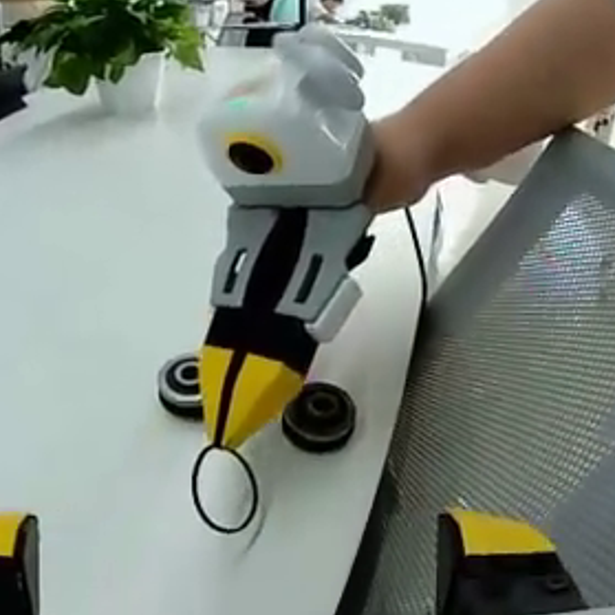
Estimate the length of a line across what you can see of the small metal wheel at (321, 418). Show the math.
True size: about 4.2 cm
Endpoints: (295, 445), (345, 395)
Size in the image = sqrt((345 - 295)^2 + (445 - 395)^2) = 71 px
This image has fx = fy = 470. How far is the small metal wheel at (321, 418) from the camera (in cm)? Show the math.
Distance from the camera = focal length * true size / size in the image = 470 * 4.2 / 71 = 27.8 cm
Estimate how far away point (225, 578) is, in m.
0.200
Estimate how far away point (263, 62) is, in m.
1.391
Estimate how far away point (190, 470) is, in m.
0.251
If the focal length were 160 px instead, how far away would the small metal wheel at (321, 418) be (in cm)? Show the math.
Distance from the camera = focal length * true size / size in the image = 160 * 4.2 / 71 = 9.5 cm
